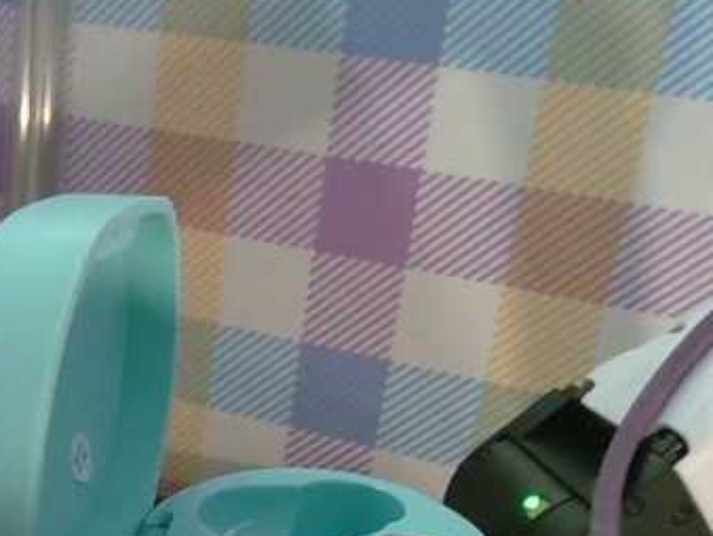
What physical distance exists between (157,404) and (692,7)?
68.4cm

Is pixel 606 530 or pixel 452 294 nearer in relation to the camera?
pixel 606 530

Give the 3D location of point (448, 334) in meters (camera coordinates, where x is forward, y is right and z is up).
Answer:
(0.756, 0.083, -0.061)

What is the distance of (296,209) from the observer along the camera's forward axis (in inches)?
30.54

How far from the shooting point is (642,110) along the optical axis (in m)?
0.698

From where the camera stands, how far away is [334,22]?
0.746 metres

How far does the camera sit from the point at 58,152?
820 mm

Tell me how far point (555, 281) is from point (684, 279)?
0.104 m

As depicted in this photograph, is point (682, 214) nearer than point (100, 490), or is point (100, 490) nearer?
point (100, 490)

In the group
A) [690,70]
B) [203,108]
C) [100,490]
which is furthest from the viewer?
[203,108]

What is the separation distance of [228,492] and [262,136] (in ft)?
2.296

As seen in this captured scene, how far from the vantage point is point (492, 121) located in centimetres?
72.5

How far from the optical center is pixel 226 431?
2.694 ft

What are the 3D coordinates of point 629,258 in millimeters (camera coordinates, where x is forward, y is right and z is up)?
(712, 229, 7)

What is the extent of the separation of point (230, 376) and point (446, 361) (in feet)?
0.702

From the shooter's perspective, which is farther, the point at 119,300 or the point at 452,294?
the point at 452,294

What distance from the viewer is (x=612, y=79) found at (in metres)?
0.700

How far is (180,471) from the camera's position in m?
0.840

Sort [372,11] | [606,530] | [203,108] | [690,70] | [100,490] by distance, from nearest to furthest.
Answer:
[100,490] → [606,530] → [690,70] → [372,11] → [203,108]

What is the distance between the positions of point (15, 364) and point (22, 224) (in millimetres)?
13

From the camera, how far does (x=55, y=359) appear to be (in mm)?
54

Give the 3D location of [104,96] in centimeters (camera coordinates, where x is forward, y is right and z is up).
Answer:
(80.6, -24.4, 16.5)

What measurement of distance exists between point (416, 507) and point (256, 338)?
715 mm
